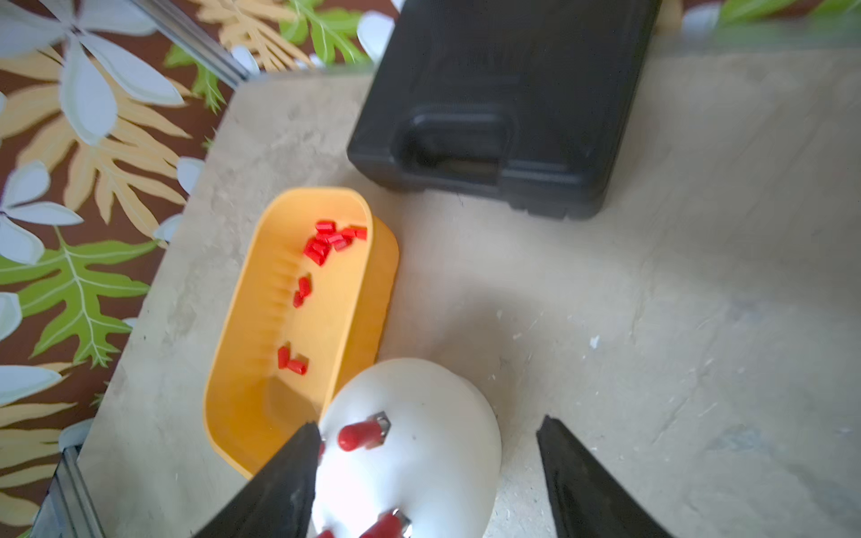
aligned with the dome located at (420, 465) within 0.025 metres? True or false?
False
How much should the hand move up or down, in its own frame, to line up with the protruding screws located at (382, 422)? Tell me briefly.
Go 0.051 metres down.
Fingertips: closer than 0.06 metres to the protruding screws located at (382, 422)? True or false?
False
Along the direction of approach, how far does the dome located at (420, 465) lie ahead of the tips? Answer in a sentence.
To be level with the dome located at (420, 465), the gripper must still advance 0.030 metres.
